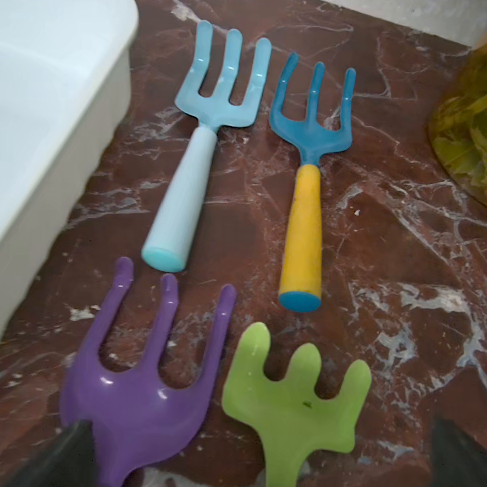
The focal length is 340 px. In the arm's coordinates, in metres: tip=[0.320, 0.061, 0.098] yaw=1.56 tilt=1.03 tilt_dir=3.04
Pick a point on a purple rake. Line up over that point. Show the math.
Purple rake: at (137, 396)
Going straight down, the gripper lands at: (231, 449)
Offset right in the picture ~ -0.049 m
Offset up in the picture ~ 0.020 m
Picture right, in the arm's axes = (cos(yaw), sin(yaw)) = (cos(1.56), sin(1.56)) = (0.011, 1.000)
Picture up, in the arm's axes = (-sin(yaw), cos(yaw)) = (-1.000, 0.011)
Move = offset right * picture right + offset up * picture up = -0.049 * (0.011, 1.000) + 0.020 * (-1.000, 0.011) = (-0.021, -0.049) m
New position = tip + move = (0.320, 0.061) + (-0.021, -0.049) = (0.299, 0.012) m
Distance to move = sqrt((-0.021)**2 + (-0.049)**2) = 0.053 m
Lined up before the move (within 0.02 m)? 0.053 >= 0.02, so no
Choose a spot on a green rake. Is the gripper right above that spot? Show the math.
Green rake: at (293, 400)
Going straight down, the gripper lands at: (231, 449)
Offset right in the picture ~ 0.031 m
Offset up in the picture ~ 0.020 m
Picture right, in the arm's axes = (cos(yaw), sin(yaw)) = (cos(1.56), sin(1.56)) = (0.011, 1.000)
Picture up, in the arm's axes = (-sin(yaw), cos(yaw)) = (-1.000, 0.011)
Move = offset right * picture right + offset up * picture up = 0.031 * (0.011, 1.000) + 0.020 * (-1.000, 0.011) = (-0.020, 0.031) m
New position = tip + move = (0.320, 0.061) + (-0.020, 0.031) = (0.300, 0.092) m
Distance to move = sqrt((-0.020)**2 + 0.031**2) = 0.037 m
Lined up (within 0.02 m)? 0.037 >= 0.02, so no
